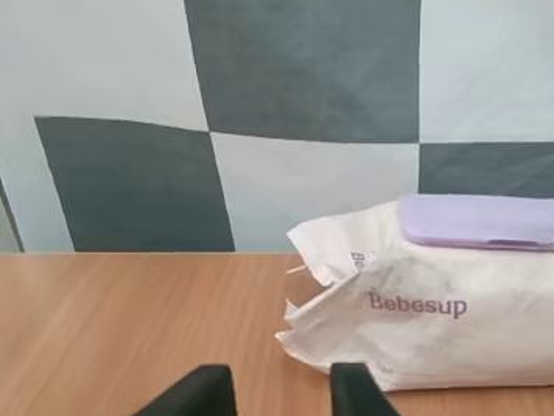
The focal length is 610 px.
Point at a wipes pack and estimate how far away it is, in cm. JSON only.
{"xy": [504, 326], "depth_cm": 29.7}
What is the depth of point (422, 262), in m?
0.300
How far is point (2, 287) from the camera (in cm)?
42.5
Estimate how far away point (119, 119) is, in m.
0.442
